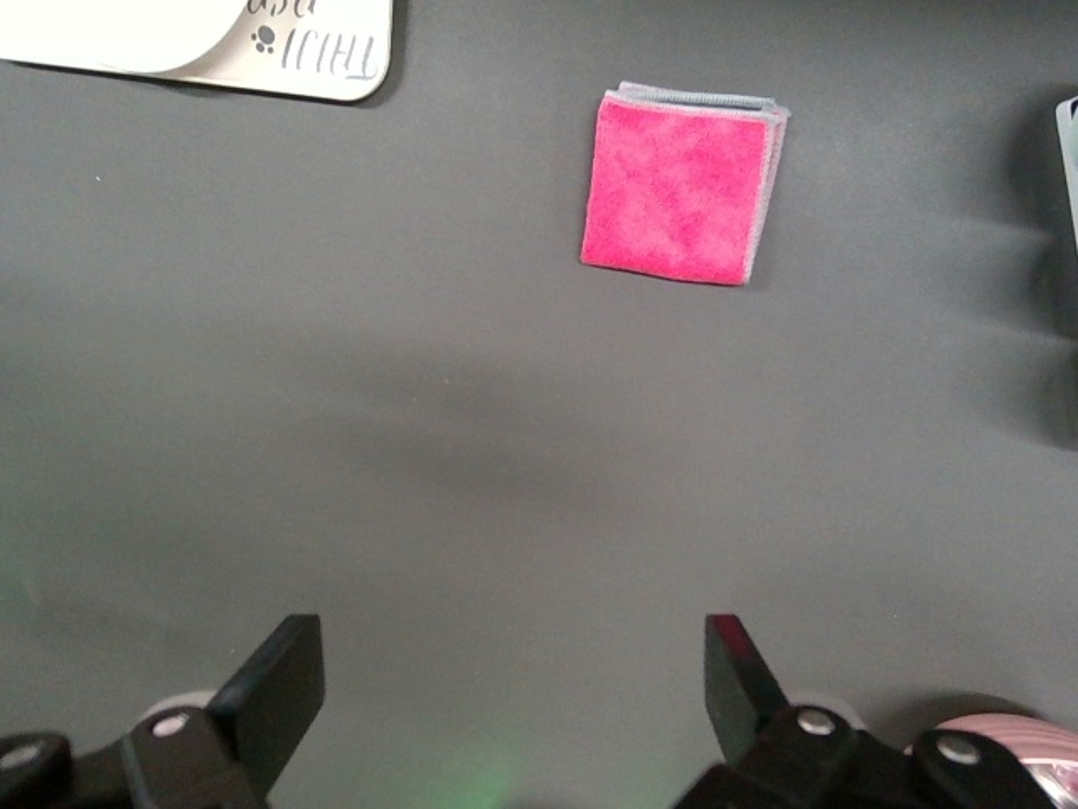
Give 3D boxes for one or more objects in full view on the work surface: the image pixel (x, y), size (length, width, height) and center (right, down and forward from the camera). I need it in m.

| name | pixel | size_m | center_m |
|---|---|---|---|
| pink folded cloth | [683, 182] | [0.124, 0.121, 0.019] | [0.097, -0.152, 0.452] |

